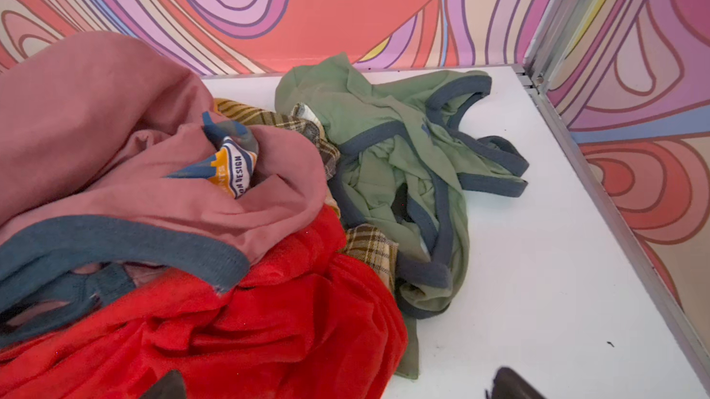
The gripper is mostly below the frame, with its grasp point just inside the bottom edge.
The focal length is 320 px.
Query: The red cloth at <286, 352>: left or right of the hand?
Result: left
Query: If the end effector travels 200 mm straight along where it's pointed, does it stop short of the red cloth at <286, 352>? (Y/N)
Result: N
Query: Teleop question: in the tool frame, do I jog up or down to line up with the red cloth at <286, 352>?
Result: down
